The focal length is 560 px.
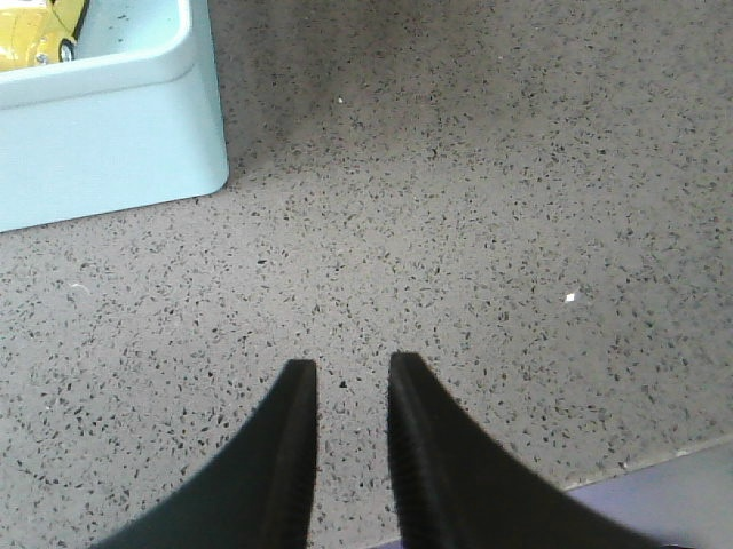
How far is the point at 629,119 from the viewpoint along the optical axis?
1.017 ft

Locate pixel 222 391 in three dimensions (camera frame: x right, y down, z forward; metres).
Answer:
(-0.063, 0.062, 0.245)

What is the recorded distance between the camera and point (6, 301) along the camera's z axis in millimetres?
268

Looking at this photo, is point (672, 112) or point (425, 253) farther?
point (672, 112)

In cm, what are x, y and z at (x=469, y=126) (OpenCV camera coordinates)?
(5.6, -6.8, 31.1)

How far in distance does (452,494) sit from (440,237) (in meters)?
0.217

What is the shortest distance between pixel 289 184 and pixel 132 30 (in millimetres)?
154

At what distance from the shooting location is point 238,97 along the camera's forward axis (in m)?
0.324

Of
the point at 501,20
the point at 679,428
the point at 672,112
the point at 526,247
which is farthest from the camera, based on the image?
the point at 501,20

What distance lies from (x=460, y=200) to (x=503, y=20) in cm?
13.6

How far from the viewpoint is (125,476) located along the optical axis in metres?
0.230

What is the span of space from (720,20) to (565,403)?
265 mm

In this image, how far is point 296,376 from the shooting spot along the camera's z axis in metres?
0.101

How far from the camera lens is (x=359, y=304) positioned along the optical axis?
0.861ft

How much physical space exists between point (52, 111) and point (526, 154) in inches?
8.73

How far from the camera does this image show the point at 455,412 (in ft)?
0.290

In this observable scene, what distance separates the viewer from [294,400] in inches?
3.61

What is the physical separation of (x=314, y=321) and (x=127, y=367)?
8.5cm

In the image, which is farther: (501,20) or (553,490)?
(501,20)

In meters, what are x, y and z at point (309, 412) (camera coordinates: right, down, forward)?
(-0.010, 0.027, 0.094)

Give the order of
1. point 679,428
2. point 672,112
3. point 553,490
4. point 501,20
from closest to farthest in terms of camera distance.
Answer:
point 553,490
point 679,428
point 672,112
point 501,20

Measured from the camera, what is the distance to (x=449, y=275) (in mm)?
269
